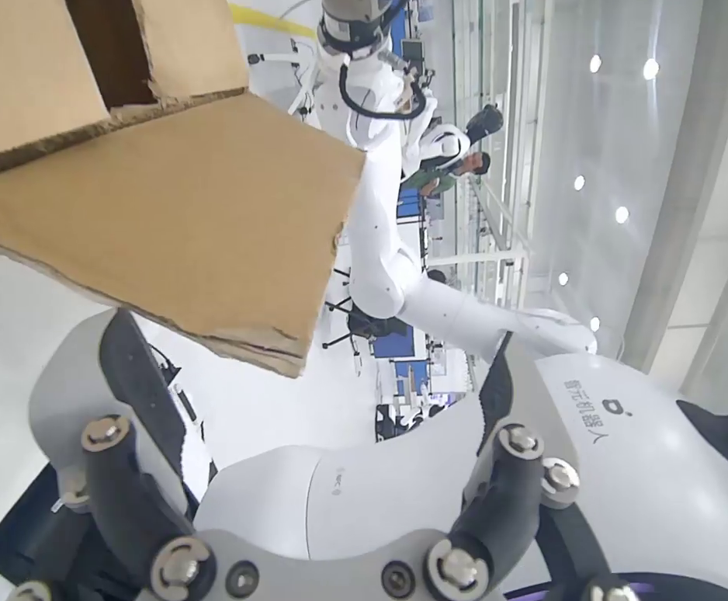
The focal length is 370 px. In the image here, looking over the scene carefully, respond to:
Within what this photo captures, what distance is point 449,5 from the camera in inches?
267.58

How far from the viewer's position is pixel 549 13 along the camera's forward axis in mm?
6576

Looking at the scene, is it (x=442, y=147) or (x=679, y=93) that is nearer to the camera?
(x=442, y=147)

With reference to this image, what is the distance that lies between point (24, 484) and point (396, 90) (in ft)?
1.635

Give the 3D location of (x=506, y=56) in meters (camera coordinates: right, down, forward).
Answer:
(2.576, -4.450, 7.064)

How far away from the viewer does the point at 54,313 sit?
279mm

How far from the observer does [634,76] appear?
6475mm

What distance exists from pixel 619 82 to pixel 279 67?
6816 millimetres

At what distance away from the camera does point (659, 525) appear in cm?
27.7

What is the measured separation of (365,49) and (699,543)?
500mm

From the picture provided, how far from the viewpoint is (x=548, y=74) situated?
7.137m

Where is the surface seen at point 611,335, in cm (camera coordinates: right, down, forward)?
(484.2, 68.8, 767.1)

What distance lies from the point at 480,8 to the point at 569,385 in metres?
8.408

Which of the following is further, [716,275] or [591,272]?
[591,272]

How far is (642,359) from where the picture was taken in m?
6.965

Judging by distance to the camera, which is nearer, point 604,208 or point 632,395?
point 632,395

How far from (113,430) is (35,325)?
28.6 centimetres

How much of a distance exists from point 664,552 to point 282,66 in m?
3.184

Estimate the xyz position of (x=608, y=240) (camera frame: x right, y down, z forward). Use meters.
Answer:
(4.562, -1.124, 7.389)

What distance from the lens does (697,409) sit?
0.375 metres

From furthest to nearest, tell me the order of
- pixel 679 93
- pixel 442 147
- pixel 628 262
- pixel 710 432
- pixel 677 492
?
pixel 628 262
pixel 679 93
pixel 442 147
pixel 710 432
pixel 677 492

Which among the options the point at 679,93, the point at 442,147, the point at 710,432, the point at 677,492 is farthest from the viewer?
the point at 679,93

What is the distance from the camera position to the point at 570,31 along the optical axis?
6.768m
